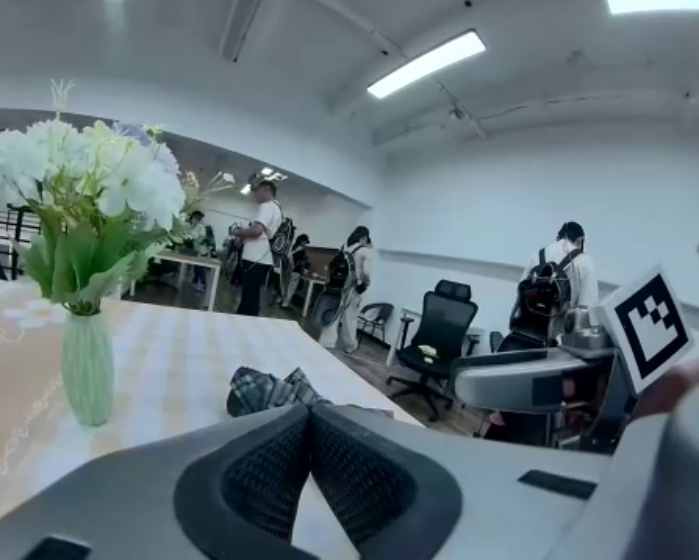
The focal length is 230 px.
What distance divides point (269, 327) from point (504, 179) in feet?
11.533

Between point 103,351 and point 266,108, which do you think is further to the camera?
point 266,108

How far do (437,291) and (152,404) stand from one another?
9.060 ft

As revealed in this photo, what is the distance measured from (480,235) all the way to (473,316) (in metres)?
1.305

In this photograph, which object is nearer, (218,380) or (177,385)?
(177,385)

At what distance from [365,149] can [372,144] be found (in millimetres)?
228

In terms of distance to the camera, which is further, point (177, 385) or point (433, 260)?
point (433, 260)

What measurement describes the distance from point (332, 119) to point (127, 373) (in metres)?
4.328

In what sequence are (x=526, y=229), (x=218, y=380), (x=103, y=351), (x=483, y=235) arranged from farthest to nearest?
(x=483, y=235) > (x=526, y=229) > (x=218, y=380) > (x=103, y=351)

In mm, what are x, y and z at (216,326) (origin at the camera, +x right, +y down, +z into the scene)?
(-378, 132, 601)

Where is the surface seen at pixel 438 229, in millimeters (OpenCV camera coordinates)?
(1359, -771, 3559)

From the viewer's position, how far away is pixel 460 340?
7.831 ft

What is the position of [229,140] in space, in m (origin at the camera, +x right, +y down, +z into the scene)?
(-1.546, -1.926, 2.680)

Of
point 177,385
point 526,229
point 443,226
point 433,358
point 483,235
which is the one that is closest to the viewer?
point 177,385

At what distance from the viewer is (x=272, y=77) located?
2830 mm

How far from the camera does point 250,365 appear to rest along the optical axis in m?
0.444

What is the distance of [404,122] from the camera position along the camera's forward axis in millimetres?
3603

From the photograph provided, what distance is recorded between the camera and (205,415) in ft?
0.845

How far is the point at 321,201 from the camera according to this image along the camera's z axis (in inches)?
225.13

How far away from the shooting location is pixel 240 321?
0.704 meters

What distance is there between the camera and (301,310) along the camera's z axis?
16.649ft

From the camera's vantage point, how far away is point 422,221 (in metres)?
3.765

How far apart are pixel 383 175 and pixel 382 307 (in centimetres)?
246.2
